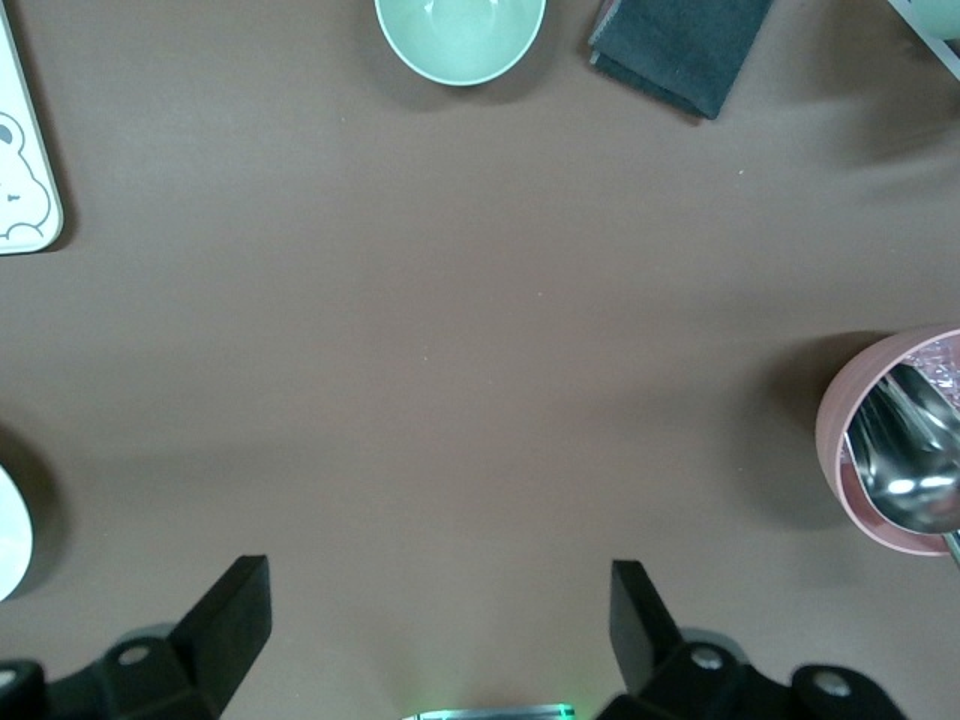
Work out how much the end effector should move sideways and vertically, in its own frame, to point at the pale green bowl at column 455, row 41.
left by 9 millimeters, then up by 275 millimeters

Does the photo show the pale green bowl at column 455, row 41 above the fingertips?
yes

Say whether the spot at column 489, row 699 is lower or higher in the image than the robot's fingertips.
lower

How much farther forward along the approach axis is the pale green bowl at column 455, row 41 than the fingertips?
roughly 320 millimeters

